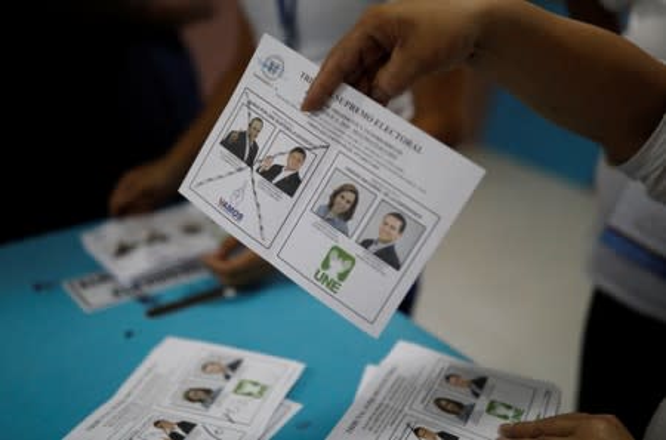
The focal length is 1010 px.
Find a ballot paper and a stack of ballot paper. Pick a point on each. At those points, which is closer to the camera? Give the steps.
Ballot paper: at (329, 187), depth ≈ 91.5 cm
Stack of ballot paper: at (199, 394), depth ≈ 102.1 cm
Comparison: 91.5 < 102.1
Closer to the camera: ballot paper
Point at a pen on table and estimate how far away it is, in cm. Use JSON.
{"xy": [191, 301], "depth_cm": 119.9}
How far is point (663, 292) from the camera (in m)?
1.152
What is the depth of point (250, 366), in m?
1.061
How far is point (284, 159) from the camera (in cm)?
92.9
